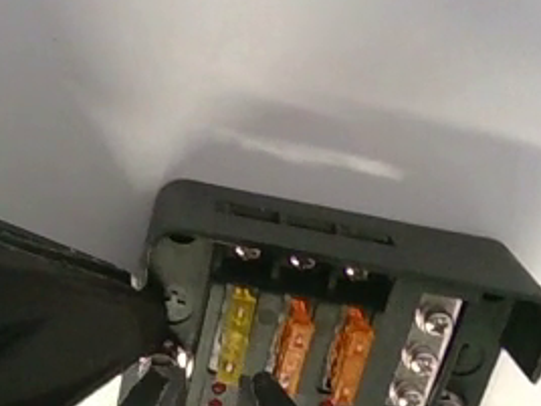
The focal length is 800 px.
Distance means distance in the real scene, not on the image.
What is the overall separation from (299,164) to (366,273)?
0.03 meters

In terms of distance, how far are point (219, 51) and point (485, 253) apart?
0.239ft

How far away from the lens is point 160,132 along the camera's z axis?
17.9cm

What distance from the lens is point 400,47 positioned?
17.5 centimetres

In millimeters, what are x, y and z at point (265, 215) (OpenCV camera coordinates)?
(-1, 3, 173)

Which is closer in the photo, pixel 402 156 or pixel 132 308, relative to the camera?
pixel 132 308

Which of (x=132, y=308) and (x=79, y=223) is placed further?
(x=79, y=223)

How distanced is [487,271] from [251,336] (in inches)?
2.00

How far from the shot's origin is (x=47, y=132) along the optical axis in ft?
0.58

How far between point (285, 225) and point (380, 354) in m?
0.03

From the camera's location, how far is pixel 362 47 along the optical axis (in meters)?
0.17

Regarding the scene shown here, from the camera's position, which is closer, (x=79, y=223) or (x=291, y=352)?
(x=291, y=352)

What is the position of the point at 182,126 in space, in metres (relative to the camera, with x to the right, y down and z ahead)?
(-0.020, -0.017, 0.179)

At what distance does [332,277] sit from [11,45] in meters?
0.08

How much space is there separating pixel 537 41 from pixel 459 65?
17mm

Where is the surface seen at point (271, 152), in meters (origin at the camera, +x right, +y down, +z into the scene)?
(0.000, -0.011, 0.182)

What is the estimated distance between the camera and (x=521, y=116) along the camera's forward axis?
7.14 inches

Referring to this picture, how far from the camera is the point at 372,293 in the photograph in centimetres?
16.5

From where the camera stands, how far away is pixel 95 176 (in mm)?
182

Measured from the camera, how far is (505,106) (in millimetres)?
180

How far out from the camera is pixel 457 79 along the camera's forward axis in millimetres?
178
